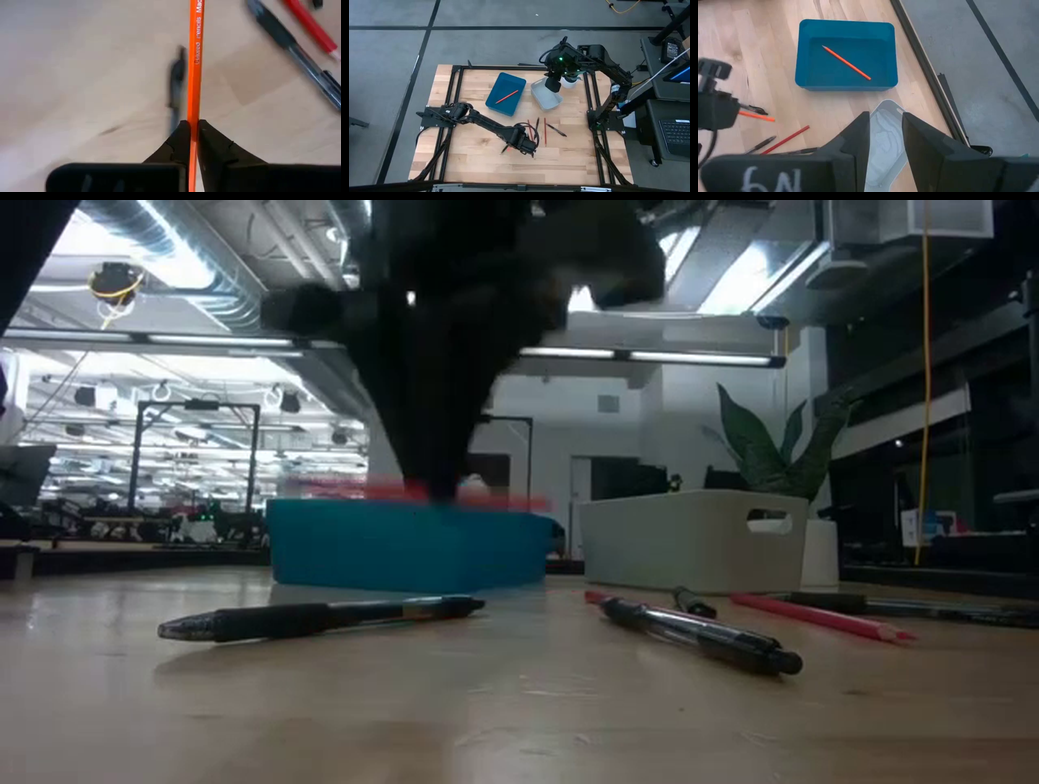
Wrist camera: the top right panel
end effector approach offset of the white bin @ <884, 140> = 11.7 inches.
